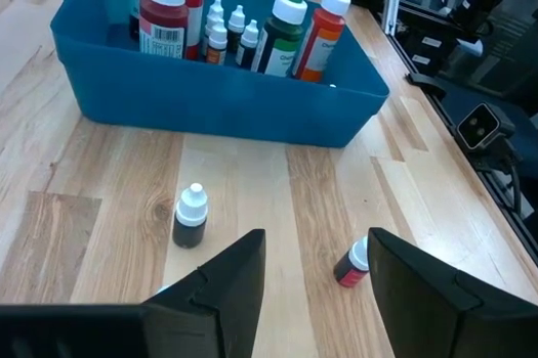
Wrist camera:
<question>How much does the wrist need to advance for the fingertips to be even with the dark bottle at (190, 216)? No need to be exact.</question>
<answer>8 centimetres</answer>
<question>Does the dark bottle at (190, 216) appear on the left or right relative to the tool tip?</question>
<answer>left</answer>
